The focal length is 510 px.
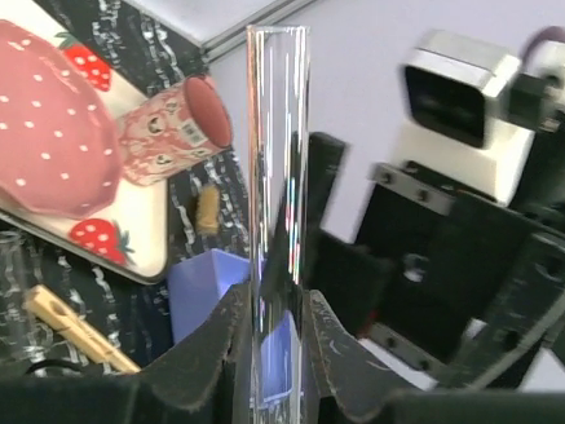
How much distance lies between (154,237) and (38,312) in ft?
0.61

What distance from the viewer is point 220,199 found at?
0.77 metres

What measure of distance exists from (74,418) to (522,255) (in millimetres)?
195

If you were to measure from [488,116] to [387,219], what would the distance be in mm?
71

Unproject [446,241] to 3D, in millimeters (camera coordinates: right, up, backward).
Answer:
(74, -13, -226)

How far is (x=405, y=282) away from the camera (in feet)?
0.83

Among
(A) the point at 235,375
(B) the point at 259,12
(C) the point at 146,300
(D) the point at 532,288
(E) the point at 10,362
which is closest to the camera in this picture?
(A) the point at 235,375

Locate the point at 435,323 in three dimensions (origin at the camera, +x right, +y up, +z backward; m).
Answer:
(0.076, -0.056, -0.247)

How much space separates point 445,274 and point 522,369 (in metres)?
0.05

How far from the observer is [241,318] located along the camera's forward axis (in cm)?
11.5

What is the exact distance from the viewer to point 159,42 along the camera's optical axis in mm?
785

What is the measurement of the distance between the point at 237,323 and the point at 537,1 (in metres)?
0.82

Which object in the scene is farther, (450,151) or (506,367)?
(450,151)

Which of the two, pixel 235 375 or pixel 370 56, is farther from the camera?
pixel 370 56

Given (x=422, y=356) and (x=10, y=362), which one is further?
(x=10, y=362)

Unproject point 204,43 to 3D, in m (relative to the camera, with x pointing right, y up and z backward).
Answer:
(-0.146, 0.316, -0.962)

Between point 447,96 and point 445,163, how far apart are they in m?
0.04

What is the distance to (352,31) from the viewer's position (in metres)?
0.87

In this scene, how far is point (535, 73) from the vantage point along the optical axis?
8.02 inches

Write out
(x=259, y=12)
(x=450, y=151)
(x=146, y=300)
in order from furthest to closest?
(x=259, y=12), (x=146, y=300), (x=450, y=151)

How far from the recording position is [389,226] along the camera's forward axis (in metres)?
0.25

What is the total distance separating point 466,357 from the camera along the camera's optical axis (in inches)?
7.60

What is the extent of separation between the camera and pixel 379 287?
0.817 feet
